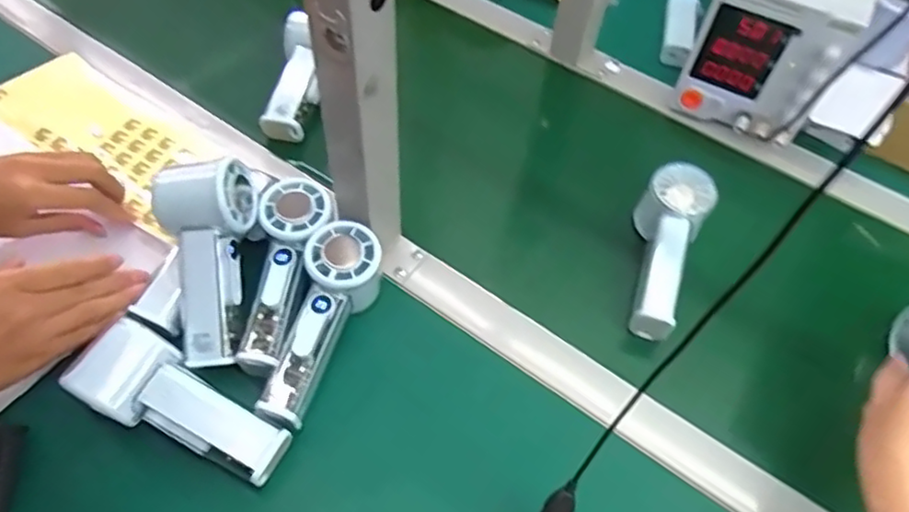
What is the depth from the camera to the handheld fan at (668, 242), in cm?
53.9
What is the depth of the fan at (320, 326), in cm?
45.5
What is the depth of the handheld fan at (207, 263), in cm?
47.0
